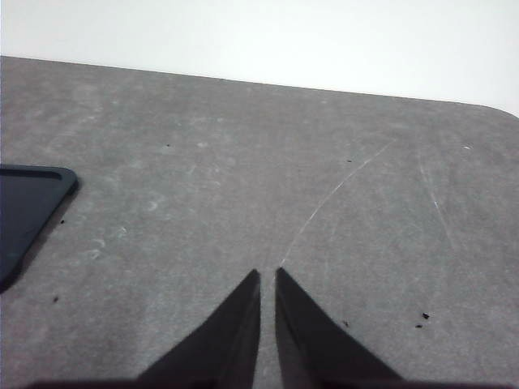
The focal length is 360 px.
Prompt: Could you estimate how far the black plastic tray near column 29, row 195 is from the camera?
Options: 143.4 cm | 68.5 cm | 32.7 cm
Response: 32.7 cm

